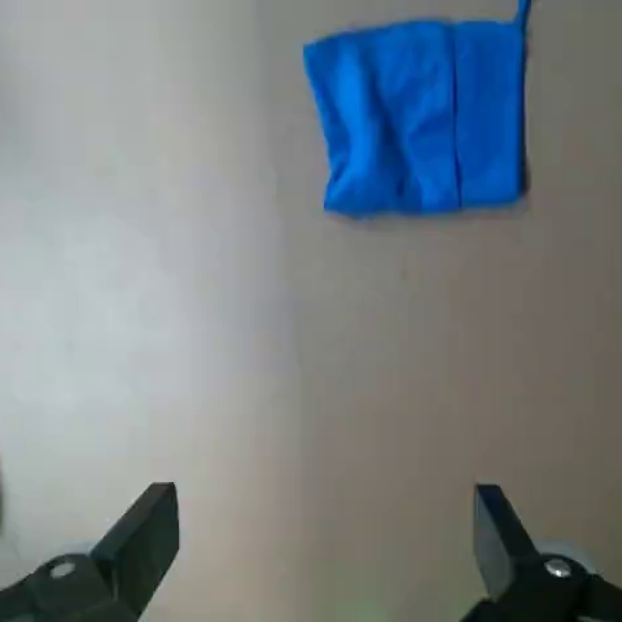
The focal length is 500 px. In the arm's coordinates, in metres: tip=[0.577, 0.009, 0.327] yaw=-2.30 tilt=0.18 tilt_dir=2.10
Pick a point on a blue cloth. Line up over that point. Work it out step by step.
Blue cloth: at (420, 100)
Spot straight below the gripper: (368, 271)
Error right in the picture: about 0.043 m
Error up in the picture: about 0.146 m
Picture right, in the arm's axes = (cos(yaw), sin(yaw)) = (cos(-2.30), sin(-2.30)) = (-0.666, -0.746)
Picture up, in the arm's axes = (-sin(yaw), cos(yaw)) = (0.746, -0.666)
Move = error right * picture right + error up * picture up = 0.043 * (-0.666, -0.746) + 0.146 * (0.746, -0.666) = (0.080, -0.129) m
New position = tip + move = (0.577, 0.009) + (0.080, -0.129) = (0.657, -0.120) m
Length of the move = sqrt(0.080^2 + (-0.129)^2) = 0.152 m
Already lined up (within 0.02 m)? 0.152 >= 0.02, so no
